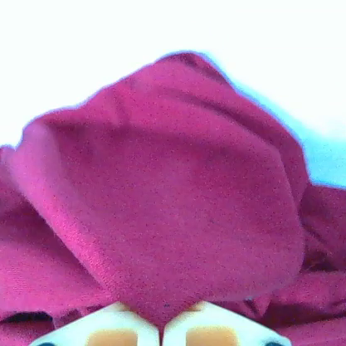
In camera coordinates, the spot at pixel column 123, row 22 has a depth of three hundred eighty-eight millimetres.
The distance from the camera to the spot at pixel column 209, row 177 comes out to two hundred forty-five millimetres.
The camera sees the spot at pixel column 214, row 51 at a depth of three hundred forty-three millimetres.
A string stretched from the spot at pixel column 262, row 7 to the spot at pixel column 242, row 84 would measure ninety-four millimetres.
The distance from the camera to the spot at pixel column 70, row 67 is three hundred eighty-three millimetres.
Relative to the camera, the spot at pixel column 110, row 98 sits at a depth of three hundred eleven millimetres.
Looking through the camera, the spot at pixel column 242, row 84 is about three hundred twenty-one millimetres away.
Along the camera's viewing axis, the spot at pixel column 262, row 7 is three hundred forty-seven millimetres out.
